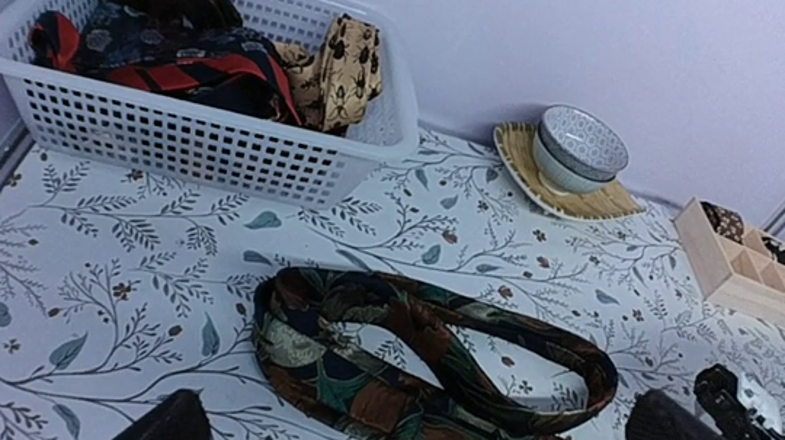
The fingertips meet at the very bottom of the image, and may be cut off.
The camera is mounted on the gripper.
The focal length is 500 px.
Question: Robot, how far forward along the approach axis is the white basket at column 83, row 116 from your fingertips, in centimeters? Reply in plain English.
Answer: The along-axis distance from the fingertips to the white basket works out to 22.6 cm.

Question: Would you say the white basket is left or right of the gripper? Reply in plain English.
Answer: To reach the white basket, the hand has to go left.

